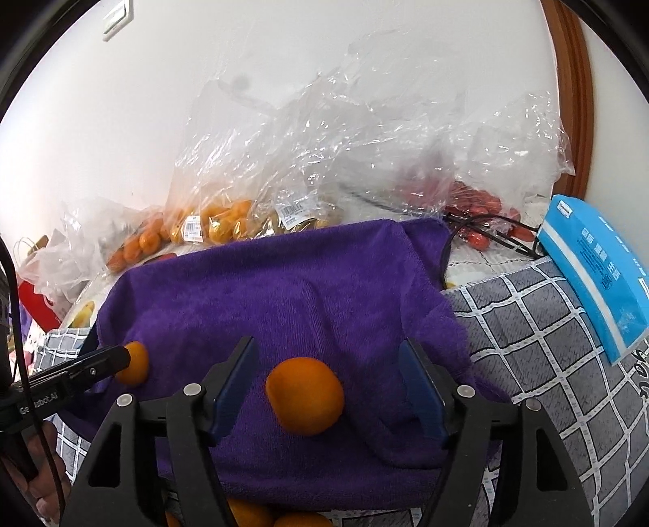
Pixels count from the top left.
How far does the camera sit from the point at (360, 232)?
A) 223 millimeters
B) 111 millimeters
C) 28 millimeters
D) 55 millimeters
A
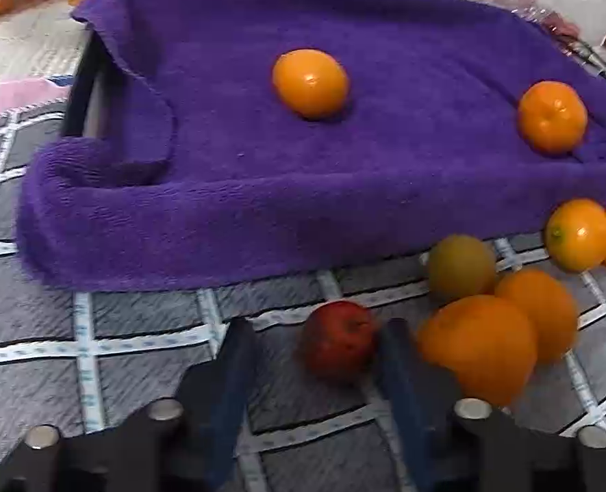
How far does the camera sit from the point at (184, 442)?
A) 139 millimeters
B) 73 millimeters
B
